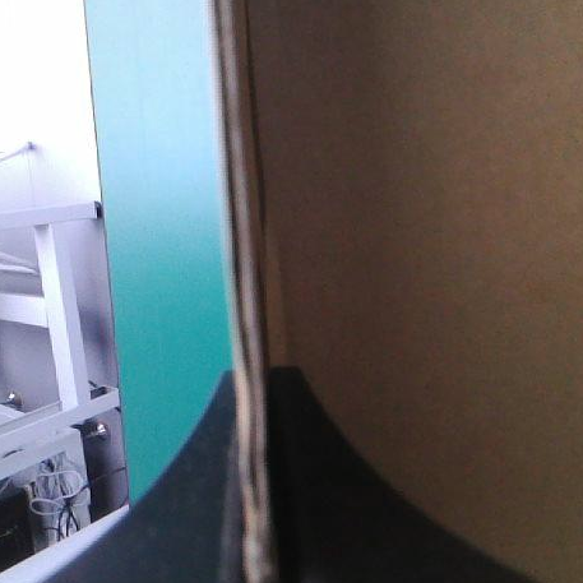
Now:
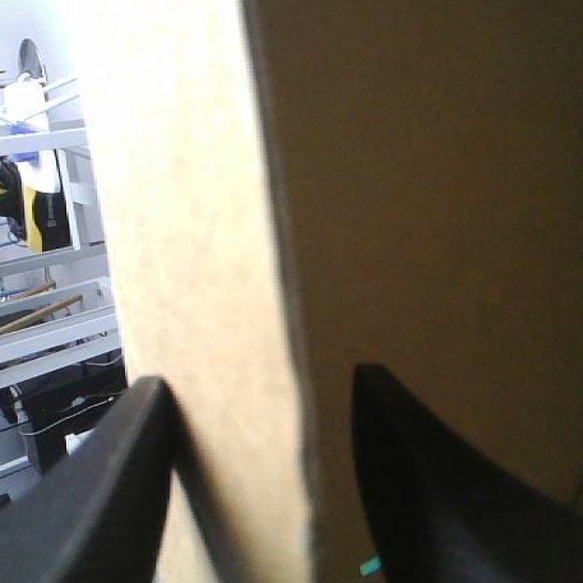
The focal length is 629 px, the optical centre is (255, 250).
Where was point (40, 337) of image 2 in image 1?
out of view
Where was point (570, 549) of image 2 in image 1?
on the gripper
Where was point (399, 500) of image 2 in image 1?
on the gripper
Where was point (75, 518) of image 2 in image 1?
on the gripper
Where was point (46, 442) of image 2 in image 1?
out of view
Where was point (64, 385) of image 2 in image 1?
out of view
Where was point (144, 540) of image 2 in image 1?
on the gripper
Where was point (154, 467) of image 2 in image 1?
on the gripper
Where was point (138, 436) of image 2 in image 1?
on the gripper
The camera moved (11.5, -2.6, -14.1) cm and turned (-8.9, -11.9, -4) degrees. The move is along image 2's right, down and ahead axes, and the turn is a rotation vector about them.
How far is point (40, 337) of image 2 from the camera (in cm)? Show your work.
Same point in image 1: out of view, so can't triangulate
Depth by eye ≈ 233.0 cm
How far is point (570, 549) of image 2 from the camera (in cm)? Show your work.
Same point in image 1: it moves with the camera, so can't triangulate
Depth by eye ≈ 6.2 cm
